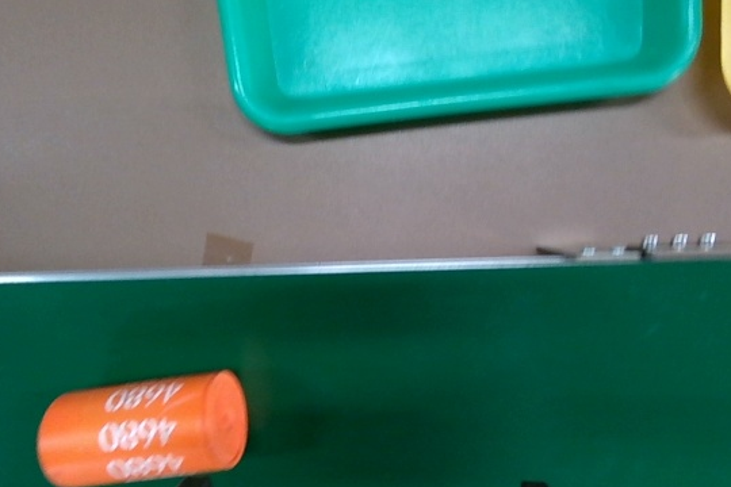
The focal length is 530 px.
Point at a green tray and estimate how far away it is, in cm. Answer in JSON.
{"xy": [337, 52], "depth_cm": 29.9}
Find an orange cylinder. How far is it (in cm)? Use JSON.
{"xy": [168, 426], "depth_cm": 22.7}
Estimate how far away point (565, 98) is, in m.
0.28
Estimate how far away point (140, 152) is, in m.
0.31
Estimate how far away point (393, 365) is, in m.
0.26
